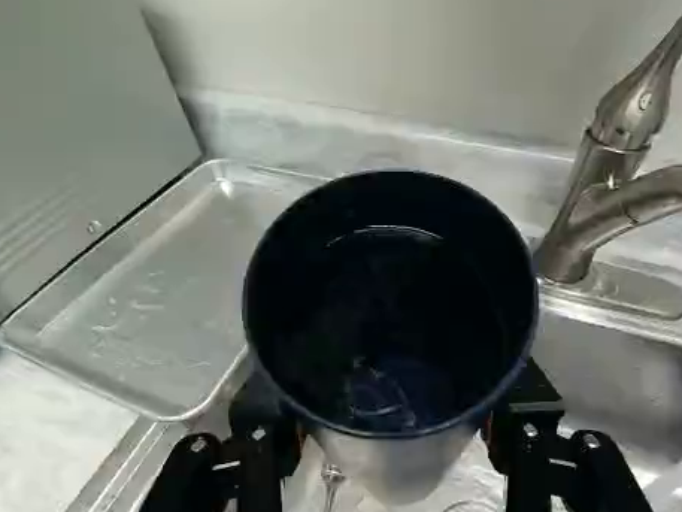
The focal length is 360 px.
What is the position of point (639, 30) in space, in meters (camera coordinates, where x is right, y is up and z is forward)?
(0.259, 0.198, 0.285)

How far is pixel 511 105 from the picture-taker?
37.4 centimetres

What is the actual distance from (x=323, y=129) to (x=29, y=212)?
30.6cm

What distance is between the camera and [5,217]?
353mm

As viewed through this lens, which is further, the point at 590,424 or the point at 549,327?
the point at 590,424

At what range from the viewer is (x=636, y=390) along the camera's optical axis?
1.129 feet

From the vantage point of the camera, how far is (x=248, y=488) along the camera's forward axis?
0.348ft

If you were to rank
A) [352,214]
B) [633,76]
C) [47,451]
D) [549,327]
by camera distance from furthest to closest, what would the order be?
[549,327]
[47,451]
[633,76]
[352,214]

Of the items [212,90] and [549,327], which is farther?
[212,90]

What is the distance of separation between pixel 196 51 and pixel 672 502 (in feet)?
2.68

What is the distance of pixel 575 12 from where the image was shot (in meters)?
0.30

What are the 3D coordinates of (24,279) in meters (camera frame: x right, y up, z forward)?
(-0.296, -0.024, 0.376)

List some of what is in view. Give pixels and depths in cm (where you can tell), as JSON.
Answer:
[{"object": "cup", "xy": [400, 297]}, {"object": "tray", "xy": [146, 308], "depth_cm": 39.7}]

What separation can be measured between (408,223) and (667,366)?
368 millimetres

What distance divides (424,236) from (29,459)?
0.36 metres

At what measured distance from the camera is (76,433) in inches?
12.28

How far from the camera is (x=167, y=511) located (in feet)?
0.33

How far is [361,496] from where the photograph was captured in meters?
0.42
